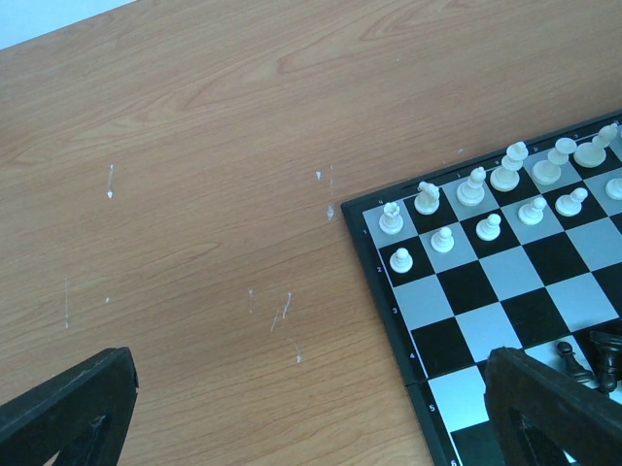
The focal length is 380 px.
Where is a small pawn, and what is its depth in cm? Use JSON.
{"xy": [569, 203], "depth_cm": 26.1}
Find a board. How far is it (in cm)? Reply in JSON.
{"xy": [528, 290], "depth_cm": 25.2}
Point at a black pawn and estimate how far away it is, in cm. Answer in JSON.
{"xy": [573, 369], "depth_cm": 22.2}
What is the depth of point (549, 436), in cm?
7.0
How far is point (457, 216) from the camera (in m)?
0.281
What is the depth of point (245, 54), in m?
0.411
